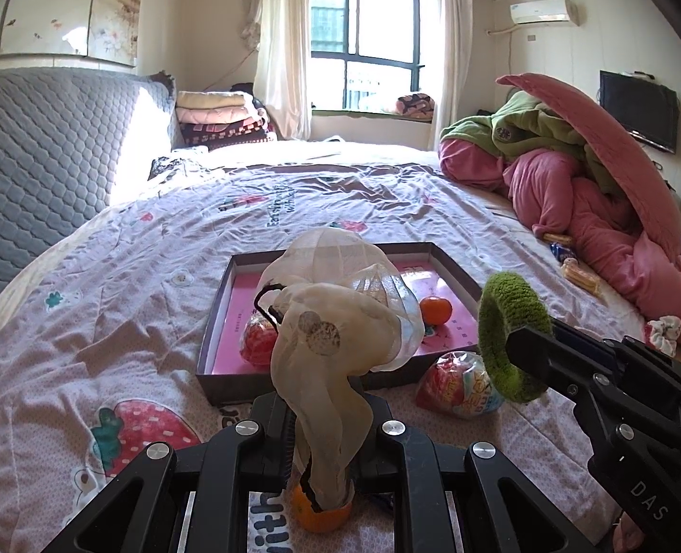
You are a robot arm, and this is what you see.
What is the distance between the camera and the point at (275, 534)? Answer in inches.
Depth: 5.2in.
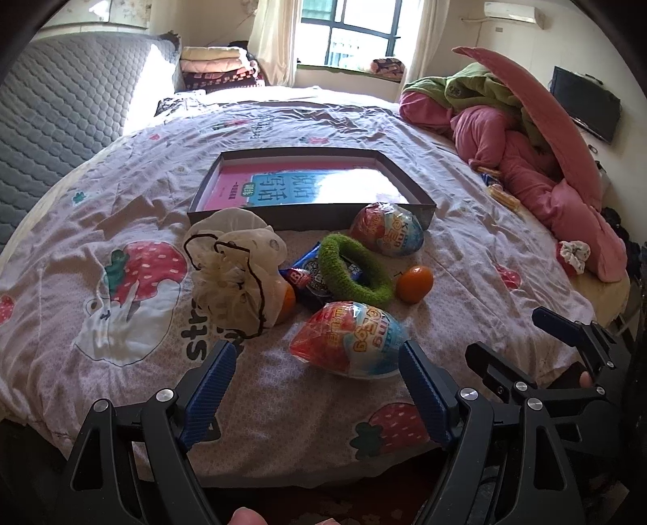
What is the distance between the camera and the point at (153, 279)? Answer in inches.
Depth: 8.1in.
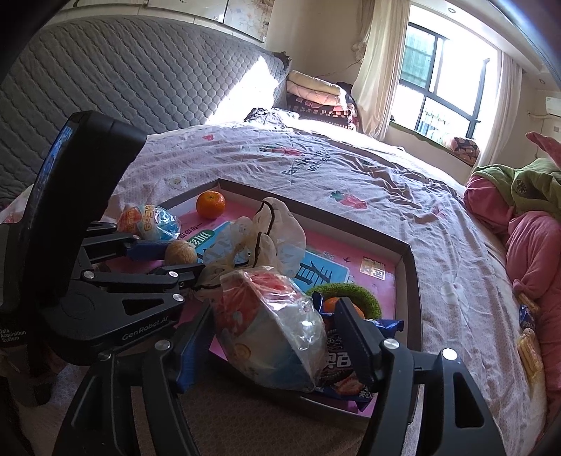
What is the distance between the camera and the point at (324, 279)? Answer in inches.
Depth: 8.6in.
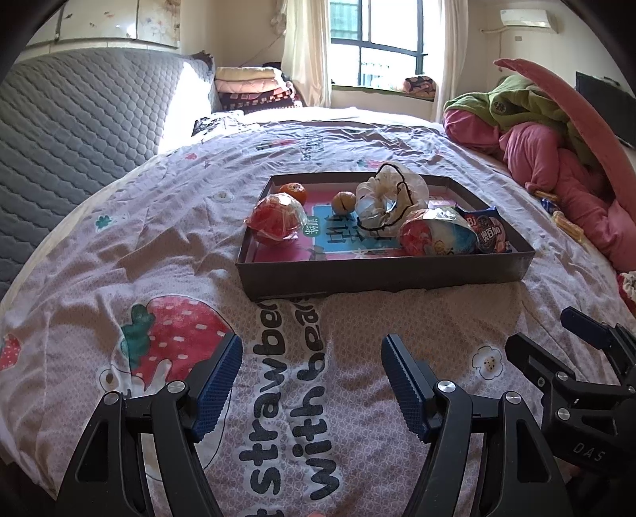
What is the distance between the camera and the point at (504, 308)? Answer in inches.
Depth: 7.0in.
